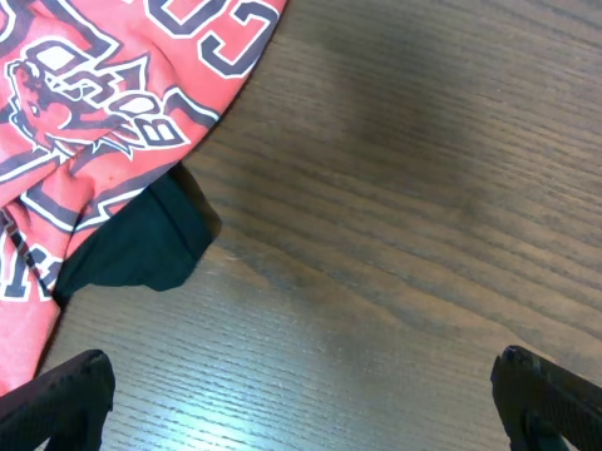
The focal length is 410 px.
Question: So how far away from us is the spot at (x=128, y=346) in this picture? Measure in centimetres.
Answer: around 21.2 cm

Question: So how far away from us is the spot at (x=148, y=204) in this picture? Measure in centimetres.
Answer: around 20.1 cm

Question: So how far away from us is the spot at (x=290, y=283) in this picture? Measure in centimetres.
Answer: around 21.9 cm

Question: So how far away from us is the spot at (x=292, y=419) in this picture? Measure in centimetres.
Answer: around 21.0 cm

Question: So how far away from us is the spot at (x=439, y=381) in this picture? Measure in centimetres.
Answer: around 21.5 cm

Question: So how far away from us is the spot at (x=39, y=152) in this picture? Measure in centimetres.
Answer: around 19.4 cm

